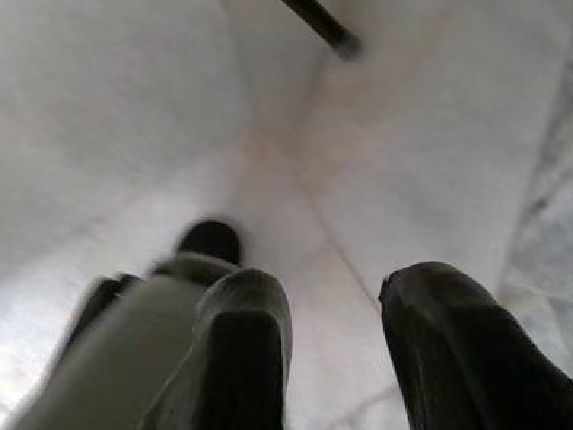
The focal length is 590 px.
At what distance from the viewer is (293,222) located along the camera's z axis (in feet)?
2.048

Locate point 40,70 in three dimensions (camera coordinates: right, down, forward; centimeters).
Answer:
(-25.4, -14.9, 59.0)

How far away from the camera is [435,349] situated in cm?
7.6

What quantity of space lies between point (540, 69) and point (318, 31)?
0.250 meters

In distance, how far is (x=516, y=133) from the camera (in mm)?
649

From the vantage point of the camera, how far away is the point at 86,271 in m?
0.594

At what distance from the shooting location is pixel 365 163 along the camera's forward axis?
24.75 inches

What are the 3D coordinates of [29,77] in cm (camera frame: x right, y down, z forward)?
(-26.5, -14.1, 59.0)

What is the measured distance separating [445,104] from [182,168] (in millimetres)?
286

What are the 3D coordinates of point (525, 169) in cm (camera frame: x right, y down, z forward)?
(25.9, -4.9, 65.3)

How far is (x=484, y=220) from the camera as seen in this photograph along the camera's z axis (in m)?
0.649

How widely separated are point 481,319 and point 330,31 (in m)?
0.556

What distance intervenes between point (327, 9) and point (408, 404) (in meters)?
0.576

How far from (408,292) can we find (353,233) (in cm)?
54.4

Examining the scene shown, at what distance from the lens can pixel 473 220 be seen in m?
0.648

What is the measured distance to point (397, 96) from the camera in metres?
0.629

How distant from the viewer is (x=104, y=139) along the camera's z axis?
1.972 feet

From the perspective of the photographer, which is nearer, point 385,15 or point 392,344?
point 392,344

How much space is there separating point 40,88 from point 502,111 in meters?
0.489
